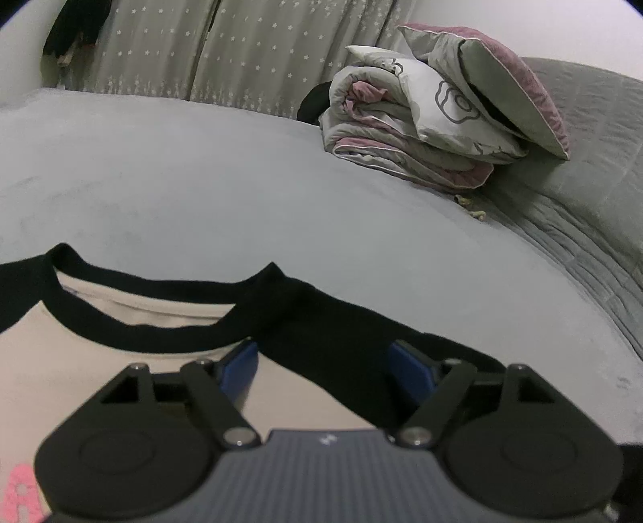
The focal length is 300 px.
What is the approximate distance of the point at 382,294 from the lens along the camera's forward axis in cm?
24.8

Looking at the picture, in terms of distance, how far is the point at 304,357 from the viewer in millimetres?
161

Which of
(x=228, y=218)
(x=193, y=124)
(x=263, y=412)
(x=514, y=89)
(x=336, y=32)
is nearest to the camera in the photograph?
(x=263, y=412)

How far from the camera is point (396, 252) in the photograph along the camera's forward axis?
328 mm

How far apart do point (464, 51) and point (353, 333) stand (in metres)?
0.684

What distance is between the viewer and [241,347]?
5.24 inches

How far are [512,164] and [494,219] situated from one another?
21.8 cm

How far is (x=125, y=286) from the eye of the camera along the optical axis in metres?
0.152

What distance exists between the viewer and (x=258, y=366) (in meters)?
0.146

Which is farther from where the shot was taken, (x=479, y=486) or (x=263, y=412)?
(x=263, y=412)

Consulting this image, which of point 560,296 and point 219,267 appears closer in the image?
point 219,267

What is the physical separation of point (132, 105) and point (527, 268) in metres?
1.143

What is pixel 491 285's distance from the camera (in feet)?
1.126

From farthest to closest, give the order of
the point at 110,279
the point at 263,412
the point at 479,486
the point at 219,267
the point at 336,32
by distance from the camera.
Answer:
the point at 336,32 → the point at 219,267 → the point at 110,279 → the point at 263,412 → the point at 479,486

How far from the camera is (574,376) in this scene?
0.233 metres

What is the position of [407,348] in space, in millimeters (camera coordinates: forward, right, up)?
(129, 36, -33)

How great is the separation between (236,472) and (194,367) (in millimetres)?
54

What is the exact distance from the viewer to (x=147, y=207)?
240mm

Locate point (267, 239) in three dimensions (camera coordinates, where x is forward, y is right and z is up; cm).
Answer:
(26.1, -5.4, 3.3)

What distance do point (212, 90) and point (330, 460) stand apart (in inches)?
96.22

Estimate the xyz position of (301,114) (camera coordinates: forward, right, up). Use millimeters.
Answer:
(1600, -161, 972)

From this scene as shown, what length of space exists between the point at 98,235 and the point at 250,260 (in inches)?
5.11

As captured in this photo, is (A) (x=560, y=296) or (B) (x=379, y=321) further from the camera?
(A) (x=560, y=296)
